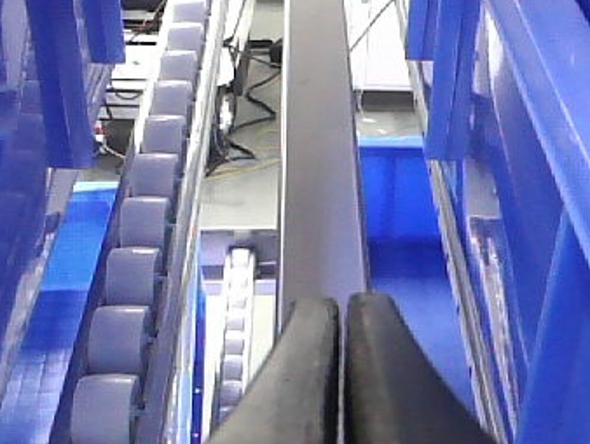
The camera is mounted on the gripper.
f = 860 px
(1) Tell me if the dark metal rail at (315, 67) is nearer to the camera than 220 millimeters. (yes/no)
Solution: no
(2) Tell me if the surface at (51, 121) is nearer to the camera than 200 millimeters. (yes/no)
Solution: no
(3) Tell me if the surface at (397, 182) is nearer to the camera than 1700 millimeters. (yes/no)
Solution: yes
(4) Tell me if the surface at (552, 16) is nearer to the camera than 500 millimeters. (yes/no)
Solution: yes
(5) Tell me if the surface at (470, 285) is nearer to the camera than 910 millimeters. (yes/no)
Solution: yes
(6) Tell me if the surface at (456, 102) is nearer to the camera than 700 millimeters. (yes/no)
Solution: yes
